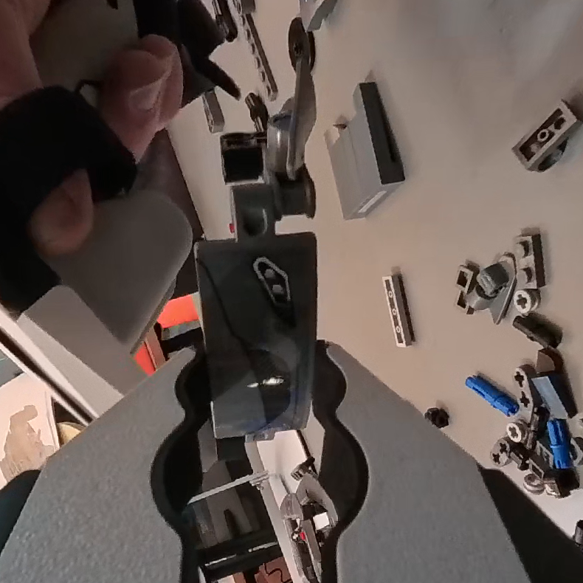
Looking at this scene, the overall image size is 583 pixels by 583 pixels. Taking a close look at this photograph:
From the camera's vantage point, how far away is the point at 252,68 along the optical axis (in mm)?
368

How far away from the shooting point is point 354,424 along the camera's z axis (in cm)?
10.1

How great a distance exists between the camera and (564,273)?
0.183 metres

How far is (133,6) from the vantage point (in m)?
0.208

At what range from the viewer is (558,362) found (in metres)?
0.188

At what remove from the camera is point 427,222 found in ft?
0.793

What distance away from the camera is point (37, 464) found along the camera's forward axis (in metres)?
0.470

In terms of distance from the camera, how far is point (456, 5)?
204 mm

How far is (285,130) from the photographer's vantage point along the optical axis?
10.9 cm
